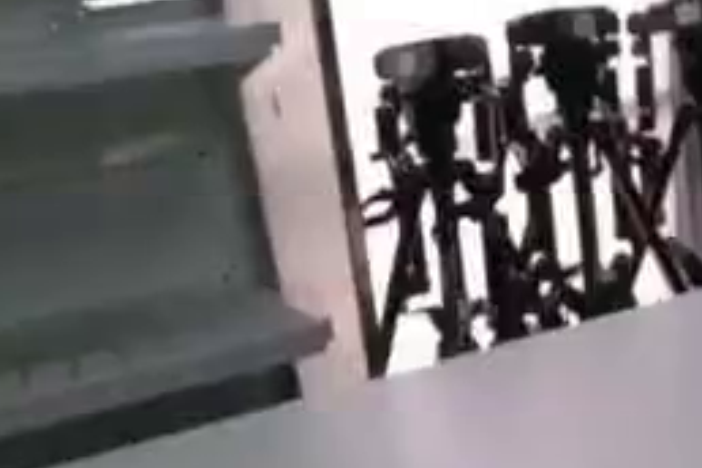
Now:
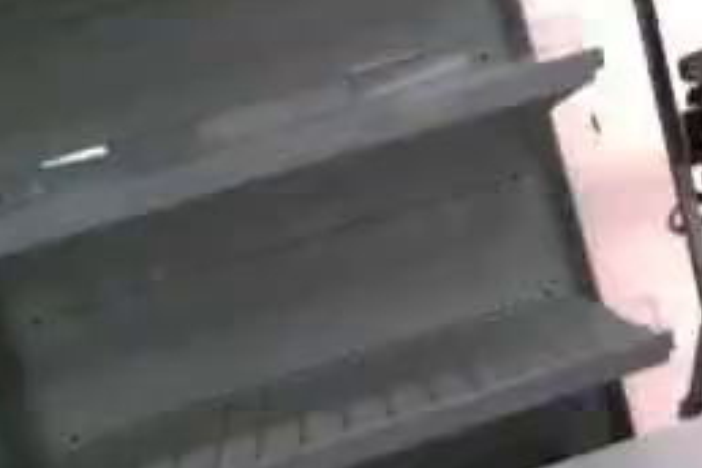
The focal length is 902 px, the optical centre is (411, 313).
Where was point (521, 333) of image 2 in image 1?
[188, 314]
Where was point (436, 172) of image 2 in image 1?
[113, 136]
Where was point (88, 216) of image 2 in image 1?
out of view
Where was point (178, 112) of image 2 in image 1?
out of view
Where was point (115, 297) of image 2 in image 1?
out of view
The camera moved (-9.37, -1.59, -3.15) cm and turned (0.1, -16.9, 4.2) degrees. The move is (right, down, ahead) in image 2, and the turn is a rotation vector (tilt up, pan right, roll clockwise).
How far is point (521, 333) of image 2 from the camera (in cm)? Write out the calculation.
Match in image 1: (188, 314)
Lens distortion: small
Without the rotation = (188, 314) rotated by (-0.1, 16.9, -4.2) degrees = (459, 322)
Parallax in x = 459 - 521 = -62 px
Pixels from centre = 459 - 411 = 48 px
Depth = (focal length × move right - pixels from centre × move ahead) / parallax = (902 × (-9.37) - 48 × (-3.15)) / (-62) = (-8451.74 - (-151.2)) / (-62) = -8300.54 / (-62) = 133.9 cm
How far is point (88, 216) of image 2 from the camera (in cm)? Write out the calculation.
Match in image 1: out of view, so can't triangulate
Estimated depth ≈ 101.0 cm
